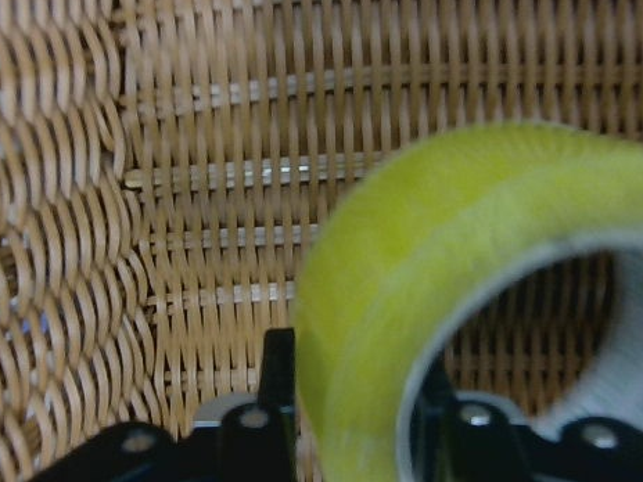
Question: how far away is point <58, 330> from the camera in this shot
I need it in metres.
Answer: ~0.210 metres

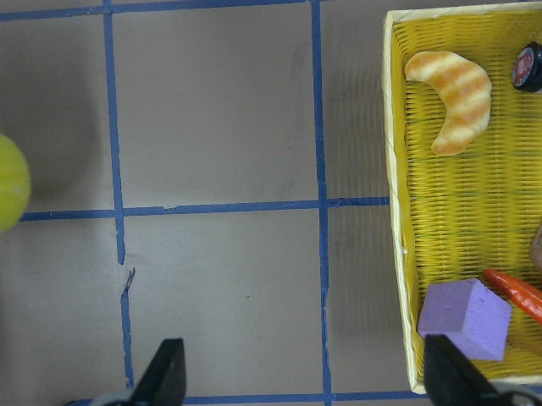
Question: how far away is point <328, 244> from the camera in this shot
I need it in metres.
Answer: ~0.468 metres

